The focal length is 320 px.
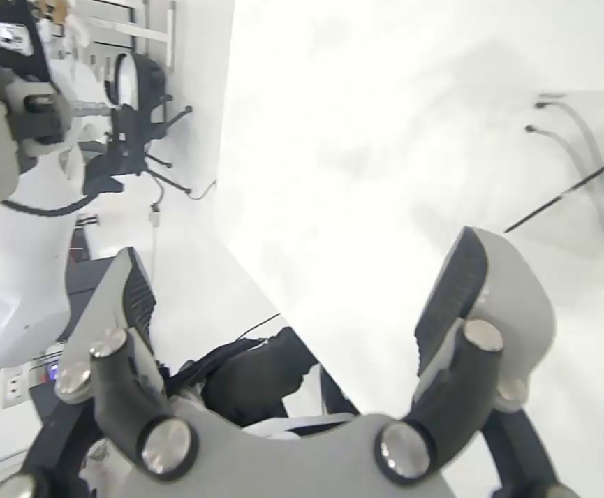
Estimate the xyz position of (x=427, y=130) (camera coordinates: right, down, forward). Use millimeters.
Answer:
(99, -95, 244)

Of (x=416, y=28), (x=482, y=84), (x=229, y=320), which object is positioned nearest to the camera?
(x=482, y=84)

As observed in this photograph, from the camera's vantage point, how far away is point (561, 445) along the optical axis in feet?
0.731

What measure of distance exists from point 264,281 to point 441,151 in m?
0.313

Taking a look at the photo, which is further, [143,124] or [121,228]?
[121,228]

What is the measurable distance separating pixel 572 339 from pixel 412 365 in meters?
0.126

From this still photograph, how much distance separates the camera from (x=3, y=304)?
0.359m

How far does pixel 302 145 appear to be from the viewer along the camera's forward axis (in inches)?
14.10

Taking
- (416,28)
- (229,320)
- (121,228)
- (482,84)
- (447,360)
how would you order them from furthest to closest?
(121,228) > (229,320) > (416,28) > (482,84) > (447,360)

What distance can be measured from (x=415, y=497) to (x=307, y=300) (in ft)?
1.130

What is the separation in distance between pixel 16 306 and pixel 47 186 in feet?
0.602

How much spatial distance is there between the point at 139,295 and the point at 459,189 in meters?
0.226

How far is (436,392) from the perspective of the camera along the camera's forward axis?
0.069m

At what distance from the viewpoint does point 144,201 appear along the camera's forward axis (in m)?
3.574

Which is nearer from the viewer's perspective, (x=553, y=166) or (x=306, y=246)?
(x=553, y=166)

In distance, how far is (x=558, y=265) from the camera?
202 mm

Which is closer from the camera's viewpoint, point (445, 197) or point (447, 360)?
point (447, 360)

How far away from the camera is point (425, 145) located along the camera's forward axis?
248 millimetres

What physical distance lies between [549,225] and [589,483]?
0.165 m

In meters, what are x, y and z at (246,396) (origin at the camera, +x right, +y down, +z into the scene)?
(-0.148, 0.382, 0.837)

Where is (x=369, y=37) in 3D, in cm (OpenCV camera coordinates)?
(5.9, -19.0, 26.7)

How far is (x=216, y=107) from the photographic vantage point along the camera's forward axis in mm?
2017

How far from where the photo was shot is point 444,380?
2.78 inches
